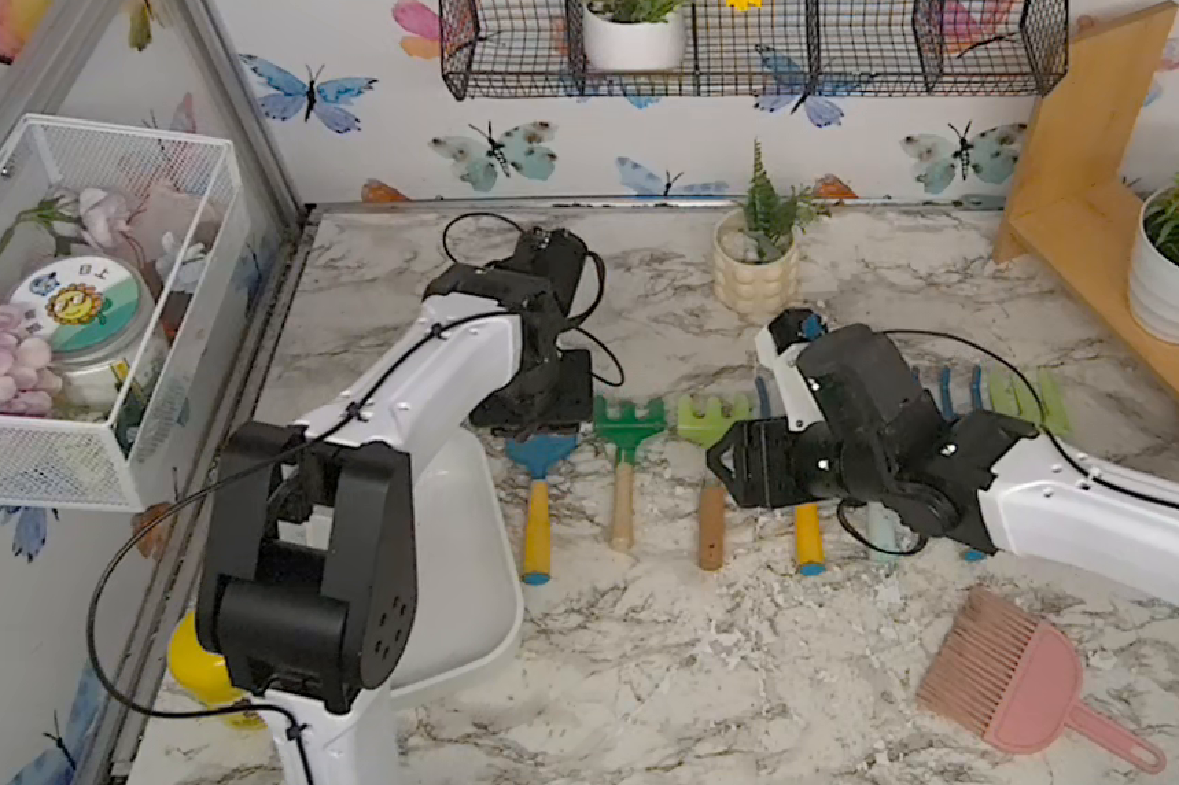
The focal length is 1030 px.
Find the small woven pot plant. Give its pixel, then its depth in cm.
(755, 250), 112.7 cm
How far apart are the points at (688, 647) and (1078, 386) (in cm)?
48.6
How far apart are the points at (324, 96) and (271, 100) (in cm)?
5.9
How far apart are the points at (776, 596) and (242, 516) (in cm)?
52.7
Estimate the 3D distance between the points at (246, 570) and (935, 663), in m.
0.586
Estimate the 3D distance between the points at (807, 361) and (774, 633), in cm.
32.8
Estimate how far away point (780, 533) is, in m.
0.969
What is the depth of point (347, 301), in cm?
115.3
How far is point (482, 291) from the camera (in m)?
0.698
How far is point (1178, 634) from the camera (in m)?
0.911
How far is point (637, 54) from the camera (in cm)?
94.2
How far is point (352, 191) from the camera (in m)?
1.251
